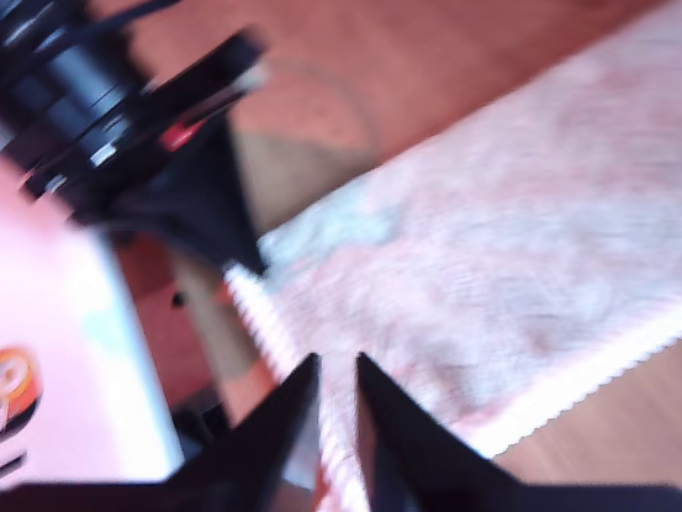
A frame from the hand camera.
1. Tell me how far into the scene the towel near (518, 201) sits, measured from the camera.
roughly 253 mm
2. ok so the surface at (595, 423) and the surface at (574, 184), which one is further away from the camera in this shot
the surface at (574, 184)
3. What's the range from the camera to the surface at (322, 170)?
roughly 300 mm
